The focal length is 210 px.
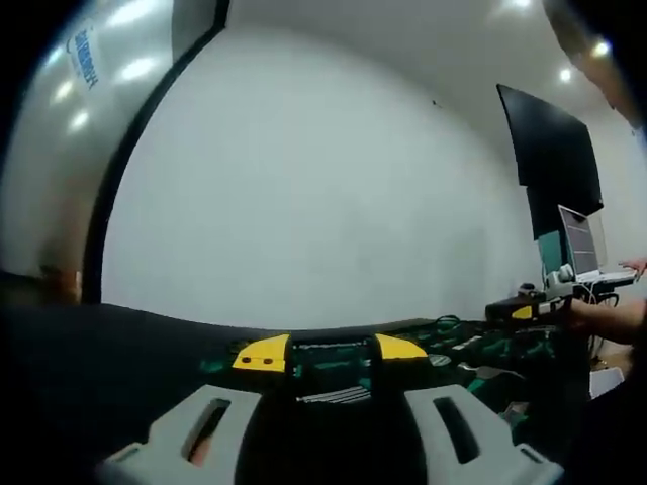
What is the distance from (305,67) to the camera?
2.756 feet

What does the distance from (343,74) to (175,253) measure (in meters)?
1.196

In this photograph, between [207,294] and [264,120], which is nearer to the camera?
[207,294]

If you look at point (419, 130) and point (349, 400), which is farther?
point (419, 130)

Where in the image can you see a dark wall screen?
(551, 162)

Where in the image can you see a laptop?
(584, 253)

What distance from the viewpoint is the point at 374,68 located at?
108.1cm

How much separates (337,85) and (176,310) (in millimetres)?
1196

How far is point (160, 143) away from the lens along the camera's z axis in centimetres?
51.8

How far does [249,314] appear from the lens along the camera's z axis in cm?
57.5

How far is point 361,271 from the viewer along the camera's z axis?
2.469 feet

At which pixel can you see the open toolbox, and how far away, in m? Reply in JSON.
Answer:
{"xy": [475, 354], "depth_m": 0.221}

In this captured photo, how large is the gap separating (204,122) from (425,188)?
1.037m

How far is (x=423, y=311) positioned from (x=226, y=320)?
78.0 cm

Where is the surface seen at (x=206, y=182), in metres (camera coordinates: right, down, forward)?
(-0.384, -0.190, 0.582)

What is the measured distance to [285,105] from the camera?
74.6 cm

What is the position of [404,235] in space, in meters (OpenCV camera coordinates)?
(0.326, -0.028, 0.869)

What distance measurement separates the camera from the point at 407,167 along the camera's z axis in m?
0.963

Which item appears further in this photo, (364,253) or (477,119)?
(477,119)

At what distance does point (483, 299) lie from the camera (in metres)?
1.098
